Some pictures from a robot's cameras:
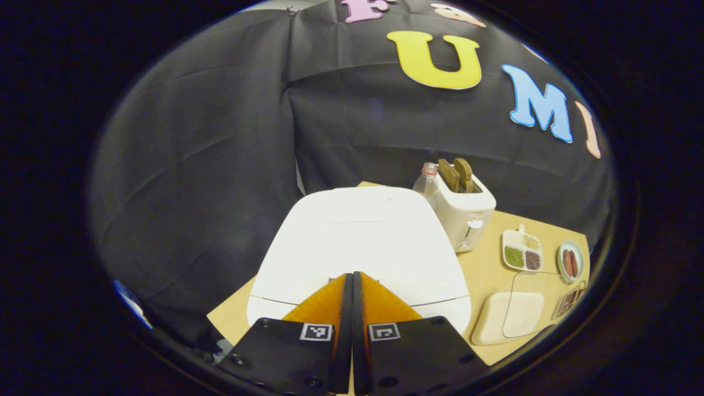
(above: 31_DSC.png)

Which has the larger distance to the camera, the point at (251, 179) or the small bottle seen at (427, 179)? Between the point at (251, 179) and the small bottle seen at (427, 179), the greater distance from the camera belongs to the point at (251, 179).
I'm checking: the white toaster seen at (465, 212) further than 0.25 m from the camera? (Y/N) Y
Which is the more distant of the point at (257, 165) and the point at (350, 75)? Of the point at (257, 165) and the point at (350, 75), the camera is farther from the point at (257, 165).
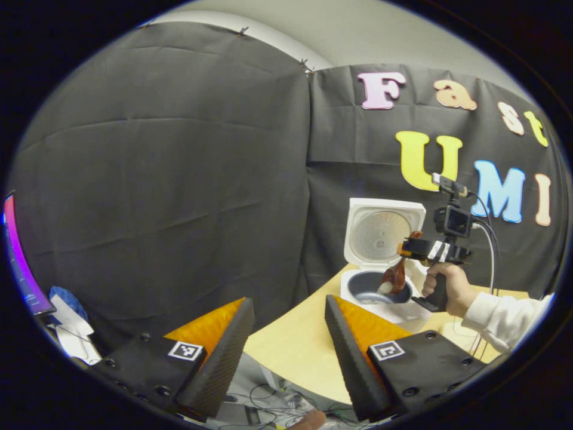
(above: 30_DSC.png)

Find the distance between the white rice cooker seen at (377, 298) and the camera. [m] The white rice cooker seen at (377, 298) appears at a camera distance of 0.571 m.
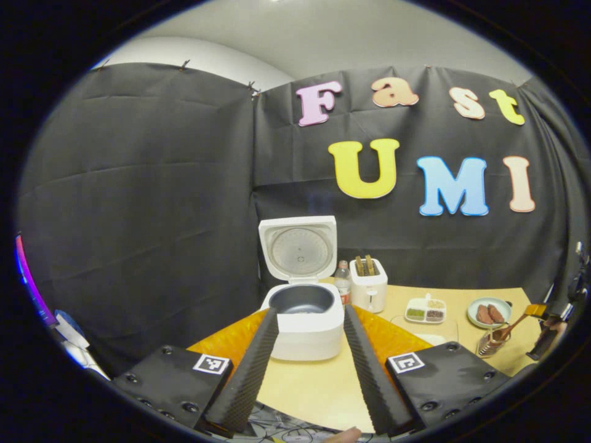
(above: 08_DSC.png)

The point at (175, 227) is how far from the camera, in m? The point at (175, 227) lies at roughly 0.848 m from the camera.
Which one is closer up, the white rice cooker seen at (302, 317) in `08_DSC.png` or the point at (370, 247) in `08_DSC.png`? When the white rice cooker seen at (302, 317) in `08_DSC.png` and the point at (370, 247) in `08_DSC.png` are compared by distance to the camera, the closer is the white rice cooker seen at (302, 317) in `08_DSC.png`.
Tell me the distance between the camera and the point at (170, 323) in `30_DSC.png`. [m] Measured from the camera, the point at (170, 323) in `30_DSC.png` is 0.571 m away.
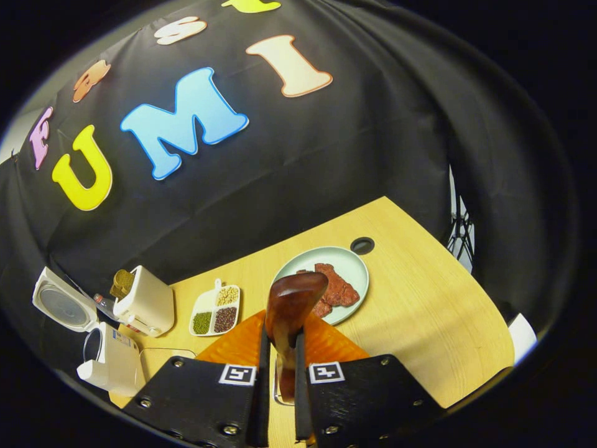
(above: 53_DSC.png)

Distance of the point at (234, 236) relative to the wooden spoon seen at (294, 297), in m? The Euclidean distance from the wooden spoon seen at (294, 297) to the point at (234, 236) measures 0.602 m.
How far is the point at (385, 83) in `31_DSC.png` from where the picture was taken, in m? The point at (385, 83) in `31_DSC.png` sits 0.520 m from the camera.
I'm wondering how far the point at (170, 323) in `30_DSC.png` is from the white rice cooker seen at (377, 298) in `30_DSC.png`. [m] distance from the white rice cooker seen at (377, 298) in `30_DSC.png` to the point at (170, 323) in `30_DSC.png` is roughly 0.850 m
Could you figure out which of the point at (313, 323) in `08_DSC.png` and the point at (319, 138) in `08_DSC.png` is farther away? Checking the point at (313, 323) in `08_DSC.png` against the point at (319, 138) in `08_DSC.png`, the farther from the camera turns out to be the point at (319, 138) in `08_DSC.png`.
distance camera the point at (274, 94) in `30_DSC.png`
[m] The point at (274, 94) in `30_DSC.png` lies at roughly 0.875 m from the camera.
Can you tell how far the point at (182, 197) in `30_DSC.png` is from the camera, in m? The distance between the lens and the point at (182, 197) in `30_DSC.png` is 0.618 m.
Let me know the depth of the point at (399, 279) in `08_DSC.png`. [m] Relative to the camera, the point at (399, 279) in `08_DSC.png` sits at a depth of 0.903 m.
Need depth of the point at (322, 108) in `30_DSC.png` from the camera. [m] From where the picture was taken, the point at (322, 108) in `30_DSC.png` is about 1.100 m away.
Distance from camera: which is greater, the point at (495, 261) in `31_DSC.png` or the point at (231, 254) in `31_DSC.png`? Of the point at (495, 261) in `31_DSC.png` and the point at (231, 254) in `31_DSC.png`, the one sitting further away is the point at (231, 254) in `31_DSC.png`.
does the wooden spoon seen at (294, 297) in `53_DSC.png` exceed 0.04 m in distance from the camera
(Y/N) Y
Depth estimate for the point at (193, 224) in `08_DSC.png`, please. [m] The distance between the lens and the point at (193, 224) in `08_DSC.png` is 0.941 m.
